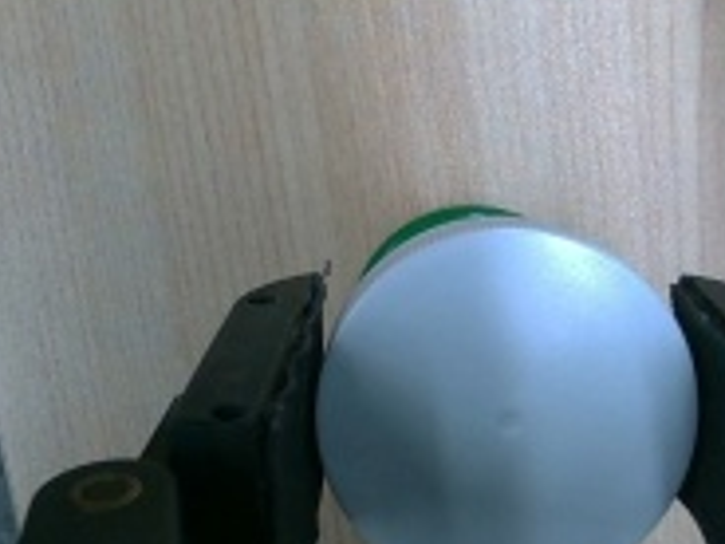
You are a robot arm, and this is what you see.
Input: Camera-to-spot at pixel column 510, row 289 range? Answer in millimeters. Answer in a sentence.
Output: The camera is separated from the spot at pixel column 510, row 289 by 83 millimeters.
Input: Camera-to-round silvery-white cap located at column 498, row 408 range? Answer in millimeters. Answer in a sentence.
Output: The camera is separated from the round silvery-white cap located at column 498, row 408 by 84 millimeters.
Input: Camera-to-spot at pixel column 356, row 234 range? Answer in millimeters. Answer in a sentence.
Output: The camera is separated from the spot at pixel column 356, row 234 by 142 millimeters.
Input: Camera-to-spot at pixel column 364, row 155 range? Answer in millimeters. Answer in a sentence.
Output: The camera is separated from the spot at pixel column 364, row 155 by 140 millimeters.
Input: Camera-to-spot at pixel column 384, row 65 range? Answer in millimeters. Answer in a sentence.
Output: The camera is separated from the spot at pixel column 384, row 65 by 138 millimeters.
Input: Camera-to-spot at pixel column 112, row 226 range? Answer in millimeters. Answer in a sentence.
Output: The camera is separated from the spot at pixel column 112, row 226 by 145 millimeters.
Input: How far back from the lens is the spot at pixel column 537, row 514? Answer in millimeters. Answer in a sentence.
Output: The spot at pixel column 537, row 514 lies at roughly 85 millimeters from the camera.
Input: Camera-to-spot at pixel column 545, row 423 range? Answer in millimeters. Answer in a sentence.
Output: Seen from the camera, the spot at pixel column 545, row 423 lies at a depth of 84 millimeters.
